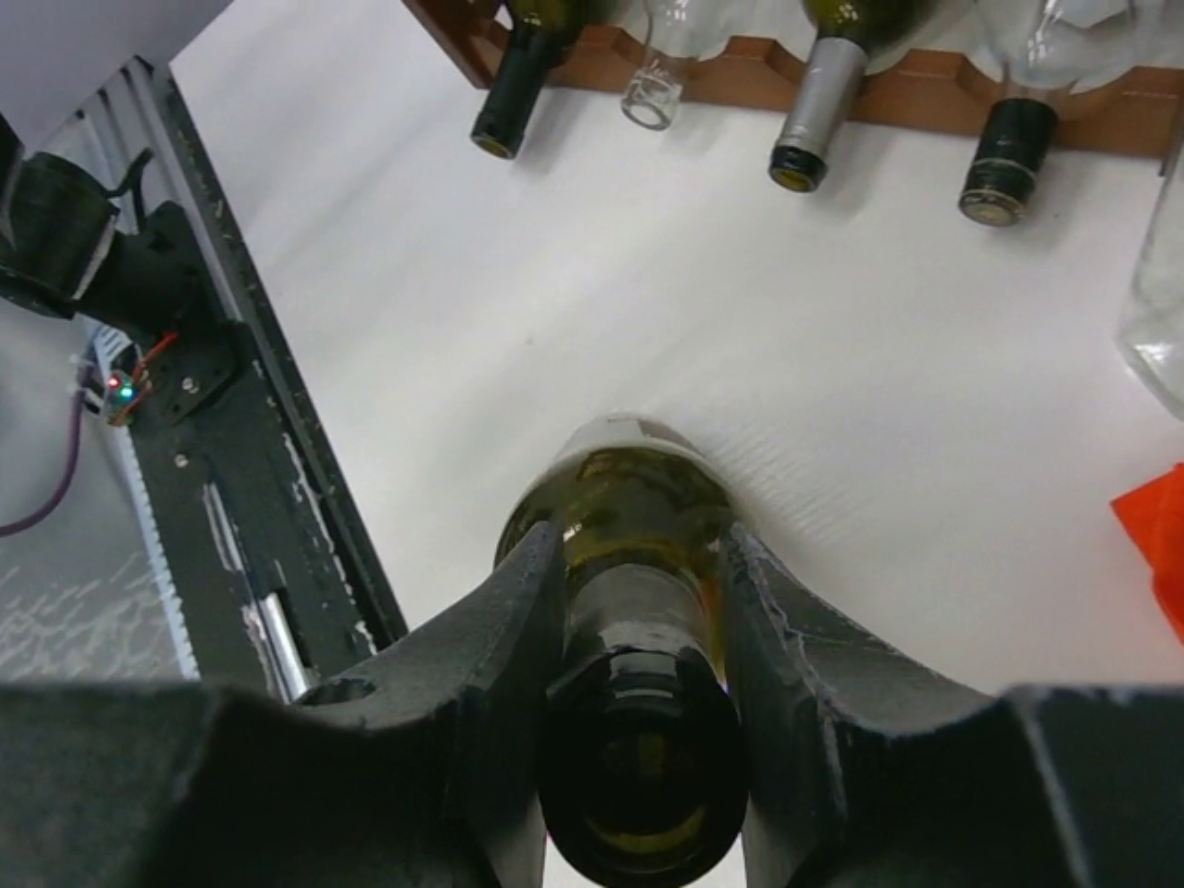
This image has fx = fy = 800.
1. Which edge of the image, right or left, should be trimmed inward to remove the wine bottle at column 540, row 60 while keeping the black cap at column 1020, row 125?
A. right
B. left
B.
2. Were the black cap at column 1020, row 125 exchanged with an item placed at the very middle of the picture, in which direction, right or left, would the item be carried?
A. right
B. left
A.
